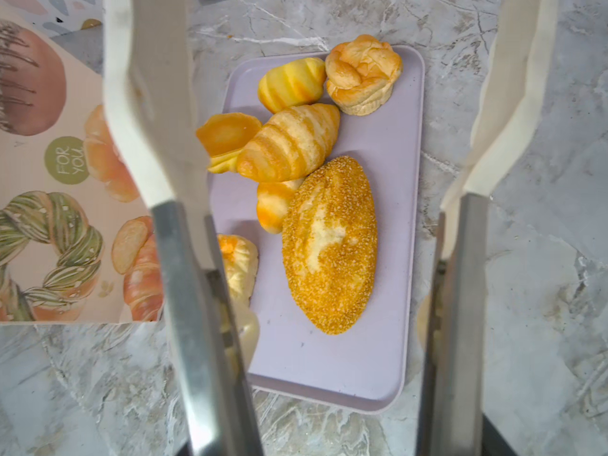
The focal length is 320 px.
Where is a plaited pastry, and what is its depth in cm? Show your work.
Position in the image: (363, 62)
Opposite edges: (332, 98), (390, 48)
Size in the image = √((390 − 332)² + (98 − 48)²) = 77 px
True size ≈ 8.3 cm
Distance from the camera = focal length × true size / size in the image = 320 × 8.3 / 77 = 34.5 cm
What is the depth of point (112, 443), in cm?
36.2
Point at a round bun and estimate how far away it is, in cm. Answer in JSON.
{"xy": [11, 77], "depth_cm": 23.0}
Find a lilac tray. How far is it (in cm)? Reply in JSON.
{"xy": [344, 371], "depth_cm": 31.7}
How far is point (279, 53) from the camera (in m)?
0.46
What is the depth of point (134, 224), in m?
0.34
